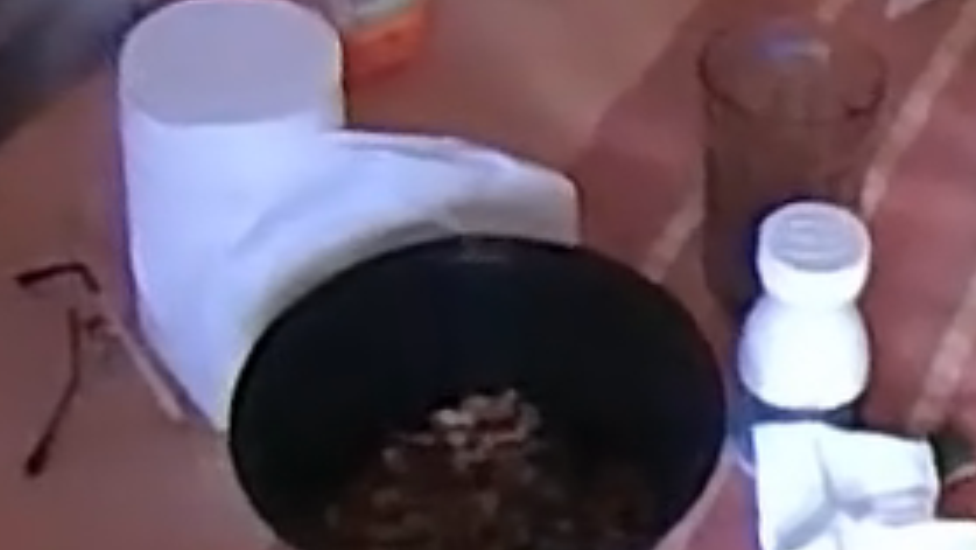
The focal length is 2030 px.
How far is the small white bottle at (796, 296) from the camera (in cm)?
74.6
